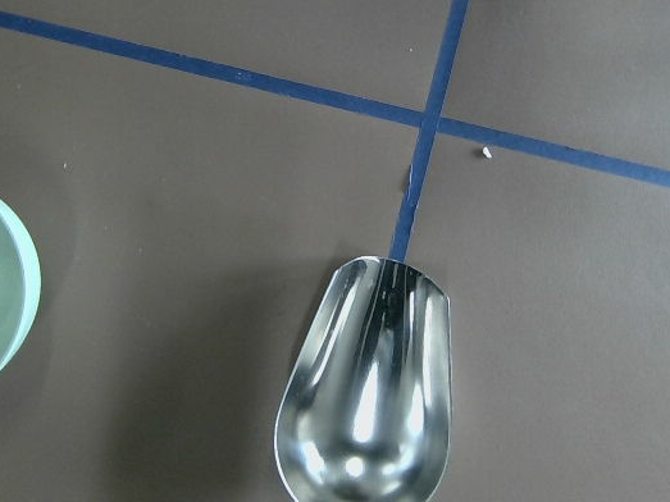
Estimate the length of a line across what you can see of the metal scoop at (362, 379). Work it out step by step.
Real span: about 9.6 cm
Opposite edges: (290, 379), (450, 379)
Apparent span = 450 - 290 = 160 px
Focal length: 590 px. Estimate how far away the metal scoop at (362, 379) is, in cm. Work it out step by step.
Distance from the camera = focal length * real span / apparent span = 590 * 9.6 / 160 = 35.4 cm
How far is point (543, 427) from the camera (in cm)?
36.8
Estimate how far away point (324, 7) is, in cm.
37.5
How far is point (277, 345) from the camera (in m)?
0.370
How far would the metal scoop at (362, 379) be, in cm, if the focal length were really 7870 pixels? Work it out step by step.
Distance from the camera = focal length * real span / apparent span = 7870 * 9.6 / 160 = 472.2 cm
